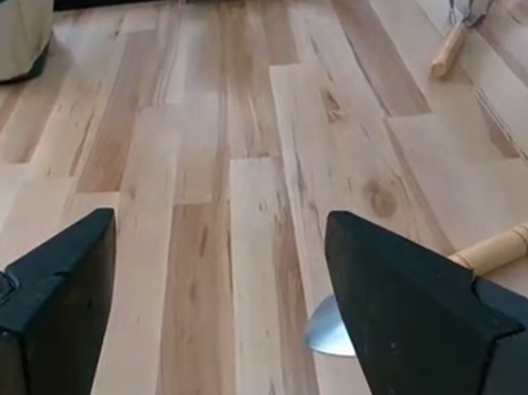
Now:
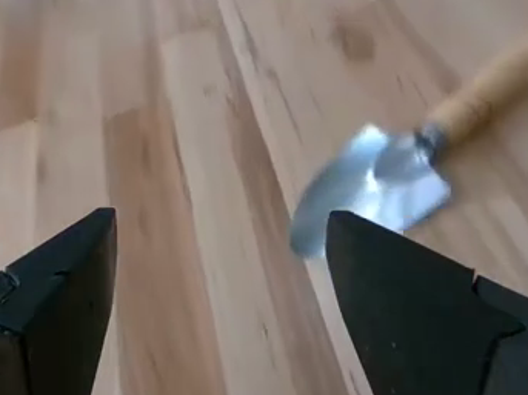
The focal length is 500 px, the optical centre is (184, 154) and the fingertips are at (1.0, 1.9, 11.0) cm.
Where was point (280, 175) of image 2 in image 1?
[306, 286]
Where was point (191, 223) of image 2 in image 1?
[231, 303]
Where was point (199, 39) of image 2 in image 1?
[261, 164]
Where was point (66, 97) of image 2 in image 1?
[147, 180]
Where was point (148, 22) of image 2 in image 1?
[222, 139]
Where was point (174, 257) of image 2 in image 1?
[213, 325]
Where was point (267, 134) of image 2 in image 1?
[301, 252]
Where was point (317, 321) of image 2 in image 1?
out of view
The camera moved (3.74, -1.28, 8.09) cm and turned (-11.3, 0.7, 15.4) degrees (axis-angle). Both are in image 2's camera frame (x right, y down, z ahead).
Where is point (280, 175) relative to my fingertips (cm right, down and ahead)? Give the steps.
Same point in image 1: (306, 286)
Lens distortion: small
Corrected for the turn = (306, 286) rotated by (11.3, -0.7, -15.4) degrees = (313, 151)
Disparity in x = 313 - 280 = 33 px
Pixels from centre = 313 - 184 = 129 px
Depth = (focal length × move right - pixels from centre × move ahead) / disparity = (500 × 3.74 - 129 × 8.09) / 33 = (1870 - 1043.61) / 33 = 826.39 / 33 = 25.0 cm
Right of the camera = (x - centre x) × depth / focal length = (280 - 184) × 25.0 / 500 = 4.8 cm
Down from the camera = (y - centre y) × depth / focal length = (175 - 154) × 25.0 / 500 = 1.1 cm
From the fingertips = (right, down, depth) - fingertips = (4.8, 1.1, 25.0) - (1.0, 1.9, 11.0) = (3.8, -0.8, 14.0) cm
Would the fingertips close on that exact spot? no
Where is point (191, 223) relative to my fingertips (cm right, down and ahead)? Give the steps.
Same point in image 1: (231, 303)
Lens distortion: small
Corrected for the turn = (231, 303) rotated by (11.3, -0.7, -15.4) degrees = (247, 185)
Disparity in x = 247 - 191 = 56 px
Pixels from centre = 247 - 184 = 63 px
Depth = (focal length × move right - pixels from centre × move ahead) / disparity = (500 × 3.74 - 63 × 8.09) / 56 = (1870 - 509.67) / 56 = 1360.33 / 56 = 24.3 cm
Right of the camera = (x - centre x) × depth / focal length = (191 - 184) × 24.3 / 500 = 0.3 cm
Down from the camera = (y - centre y) × depth / focal length = (223 - 154) × 24.3 / 500 = 3.4 cm
From the fingertips = (right, down, depth) - fingertips = (0.3, 3.4, 24.3) - (1.0, 1.9, 11.0) = (-0.7, 1.5, 13.3) cm
Would the fingertips close on that exact spot? no
